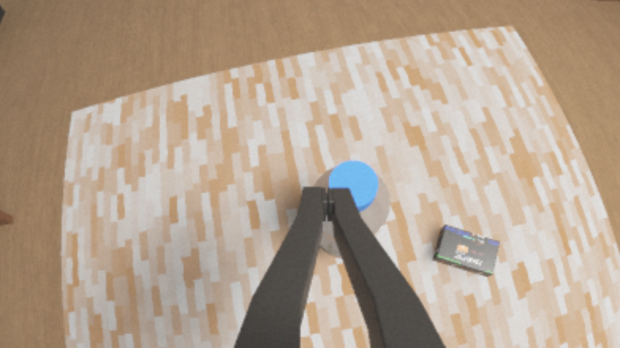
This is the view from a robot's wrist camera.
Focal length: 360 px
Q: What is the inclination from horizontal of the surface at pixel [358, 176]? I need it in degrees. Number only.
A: 0
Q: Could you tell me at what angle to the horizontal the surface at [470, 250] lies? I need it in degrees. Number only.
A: 0
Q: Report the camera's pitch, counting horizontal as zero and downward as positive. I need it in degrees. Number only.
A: 68
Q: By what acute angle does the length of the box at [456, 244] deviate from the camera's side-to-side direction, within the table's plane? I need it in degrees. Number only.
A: 21
